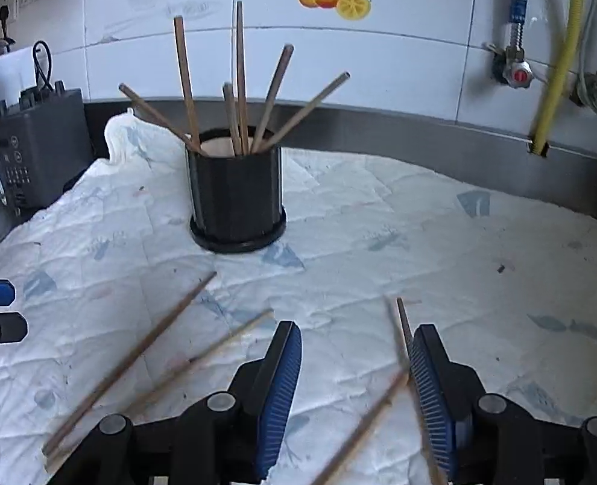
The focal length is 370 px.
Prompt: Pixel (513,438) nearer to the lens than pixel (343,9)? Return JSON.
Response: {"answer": true}

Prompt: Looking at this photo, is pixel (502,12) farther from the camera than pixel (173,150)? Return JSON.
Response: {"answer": false}

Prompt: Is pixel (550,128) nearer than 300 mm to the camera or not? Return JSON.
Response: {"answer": false}

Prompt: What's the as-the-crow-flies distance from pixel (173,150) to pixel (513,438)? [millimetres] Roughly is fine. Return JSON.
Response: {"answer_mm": 598}

